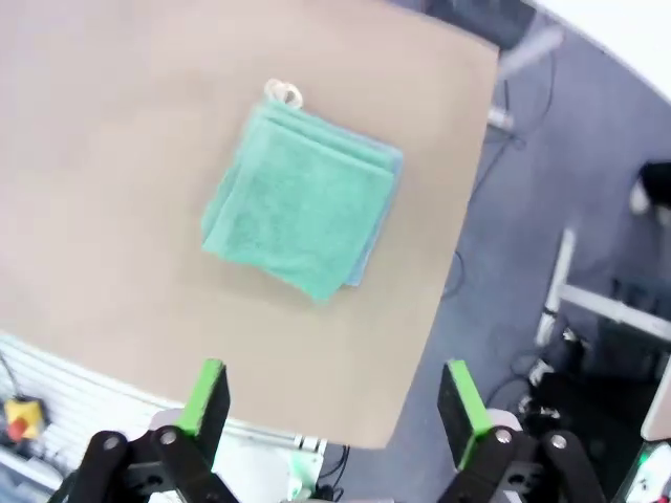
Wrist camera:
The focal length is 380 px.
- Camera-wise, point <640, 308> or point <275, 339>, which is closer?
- Pretty sure it's point <275, 339>.
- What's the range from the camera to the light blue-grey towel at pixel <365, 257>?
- Roughly 450 millimeters.
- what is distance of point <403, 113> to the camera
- I'd say 448 millimeters.
